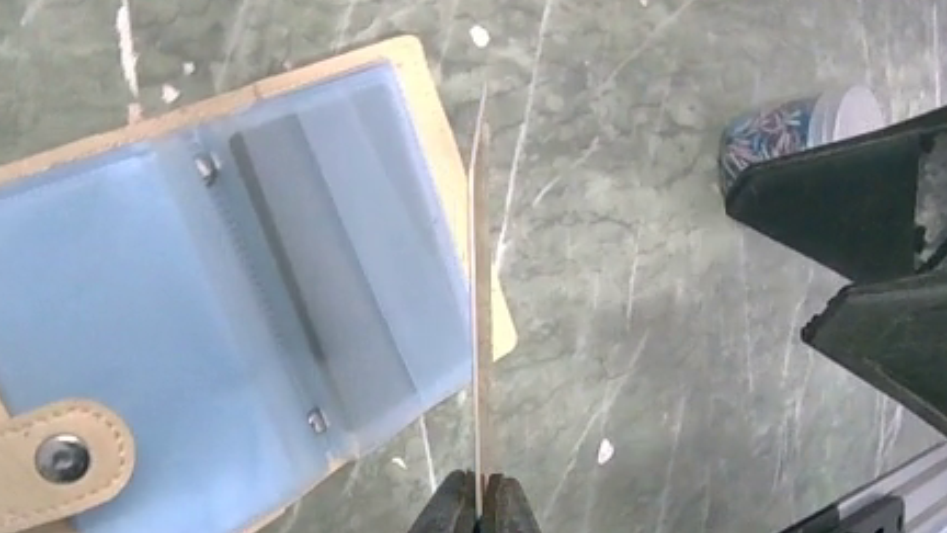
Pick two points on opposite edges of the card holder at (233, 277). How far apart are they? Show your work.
Physical span ≈ 10.3 cm
Edge pixels: (123, 135), (252, 529)
Span in pixels = √((252 - 123)² + (529 - 135)²) = 415 px
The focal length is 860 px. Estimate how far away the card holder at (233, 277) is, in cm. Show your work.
Depth = focal length · physical span / span in pixels = 860 · 10.3 / 415 = 21.3 cm
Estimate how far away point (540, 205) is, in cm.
30.7
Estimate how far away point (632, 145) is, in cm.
34.4
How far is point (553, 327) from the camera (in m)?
0.32
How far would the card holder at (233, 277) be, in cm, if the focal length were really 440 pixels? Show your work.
Depth = focal length · physical span / span in pixels = 440 · 10.3 / 415 = 10.9 cm
